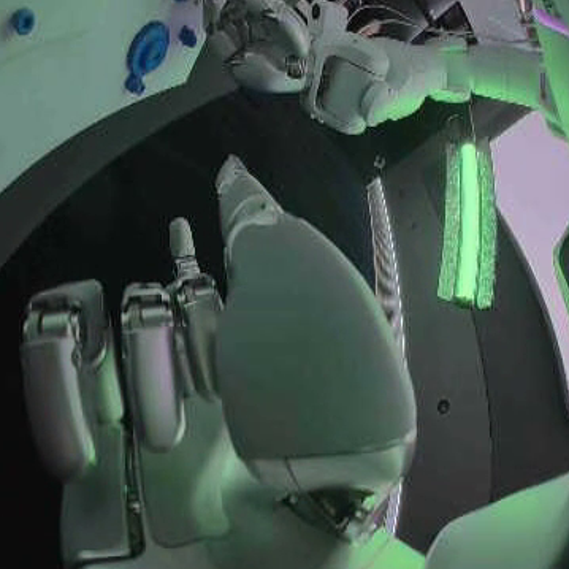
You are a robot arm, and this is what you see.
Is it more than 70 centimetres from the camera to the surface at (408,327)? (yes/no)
yes

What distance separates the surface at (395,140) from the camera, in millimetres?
2270 millimetres

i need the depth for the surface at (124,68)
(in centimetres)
14.4 centimetres

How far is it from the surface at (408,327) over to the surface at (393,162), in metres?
1.753 metres

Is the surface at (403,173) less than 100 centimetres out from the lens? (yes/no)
no

